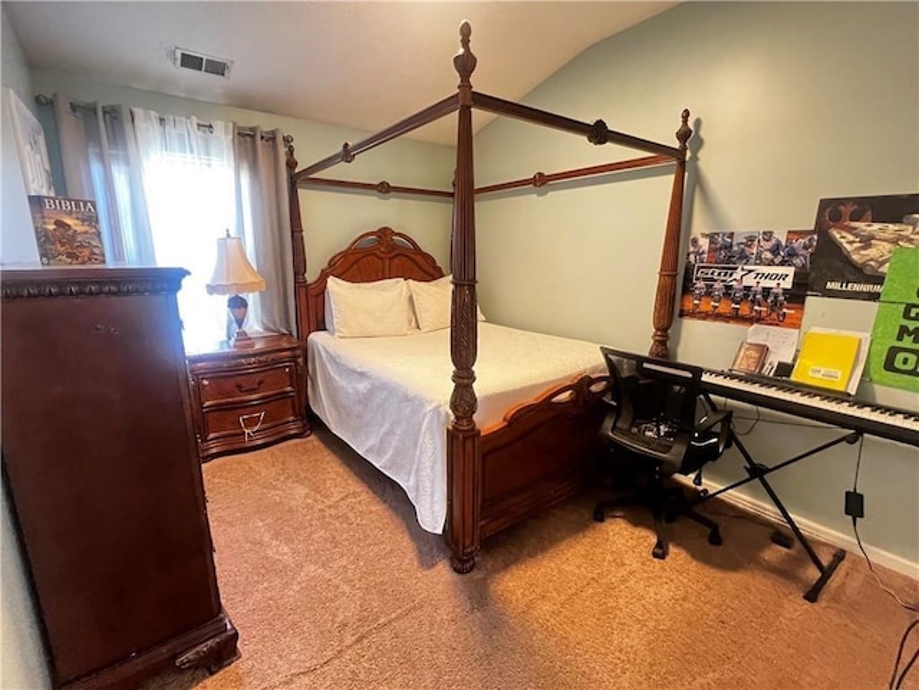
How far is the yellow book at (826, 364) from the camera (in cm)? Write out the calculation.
Edge pixels: (834, 331), (818, 388)
Physical span ≈ 25.8 cm
Apparent span = √((834 − 818)² + (388 − 331)²) = 59 px
Focal length ≈ 430 px
Depth = focal length × physical span / apparent span = 430 × 25.8 / 59 = 188.0 cm
